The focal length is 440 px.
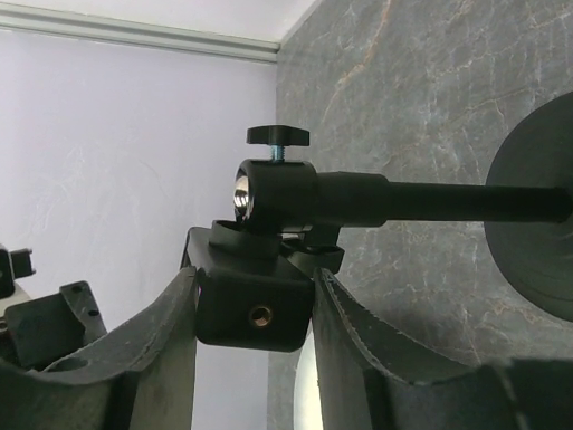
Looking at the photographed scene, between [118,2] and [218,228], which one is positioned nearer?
[218,228]

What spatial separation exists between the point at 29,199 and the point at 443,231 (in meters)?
0.619

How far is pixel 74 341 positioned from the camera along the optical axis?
0.310 meters

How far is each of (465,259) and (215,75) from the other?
0.584m

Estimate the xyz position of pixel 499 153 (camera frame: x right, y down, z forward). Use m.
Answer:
(0.119, -0.034, 0.249)

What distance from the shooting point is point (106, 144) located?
0.696 metres

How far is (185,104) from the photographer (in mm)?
737

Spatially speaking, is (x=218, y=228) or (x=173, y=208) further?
(x=173, y=208)

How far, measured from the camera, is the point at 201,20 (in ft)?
2.258

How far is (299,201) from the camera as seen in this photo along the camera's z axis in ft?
0.525

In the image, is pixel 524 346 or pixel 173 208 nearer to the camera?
pixel 524 346

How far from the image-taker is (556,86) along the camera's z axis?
238mm

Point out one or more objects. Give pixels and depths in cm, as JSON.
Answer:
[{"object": "phone stand", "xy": [436, 202], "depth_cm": 18.1}]

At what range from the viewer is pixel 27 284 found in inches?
25.98

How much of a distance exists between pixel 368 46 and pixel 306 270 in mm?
326

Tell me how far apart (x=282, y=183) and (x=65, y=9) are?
0.673m

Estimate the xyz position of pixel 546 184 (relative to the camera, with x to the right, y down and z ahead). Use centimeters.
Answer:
(12.8, -1.5, 22.0)

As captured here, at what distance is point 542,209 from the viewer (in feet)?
0.661
